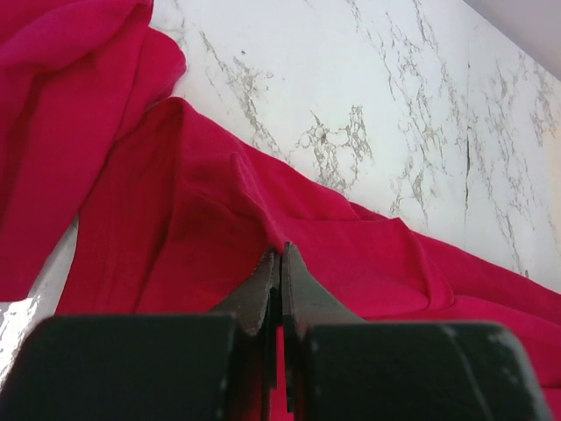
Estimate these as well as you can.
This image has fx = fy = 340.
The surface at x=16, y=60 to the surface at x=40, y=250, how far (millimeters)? 83
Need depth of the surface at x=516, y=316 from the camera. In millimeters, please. 326
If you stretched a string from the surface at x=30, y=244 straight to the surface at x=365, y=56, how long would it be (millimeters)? 299
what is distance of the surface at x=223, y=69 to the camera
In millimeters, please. 247
